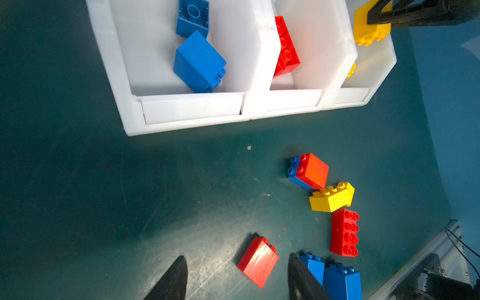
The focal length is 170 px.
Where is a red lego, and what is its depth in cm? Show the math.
Position in the image: (257, 263)
Edge pixels: (245, 252), (272, 269)
Span in pixels = √((272 − 245)² + (269 − 252)²) = 32 px
True span ≈ 3.6 cm
Distance from the camera = focal length × true span / span in pixels = 170 × 3.6 / 32 = 19.1 cm
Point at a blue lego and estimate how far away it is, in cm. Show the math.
Position in the image: (199, 65)
Edge pixels: (183, 80), (214, 49)
Span in pixels = √((214 − 183)² + (80 − 49)²) = 44 px
True span ≈ 4.3 cm
Distance from the camera = focal length × true span / span in pixels = 170 × 4.3 / 44 = 16.6 cm
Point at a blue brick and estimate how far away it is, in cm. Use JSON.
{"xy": [342, 277], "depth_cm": 22.6}
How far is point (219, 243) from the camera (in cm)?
18.5
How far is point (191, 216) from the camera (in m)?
0.174
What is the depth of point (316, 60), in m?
0.226
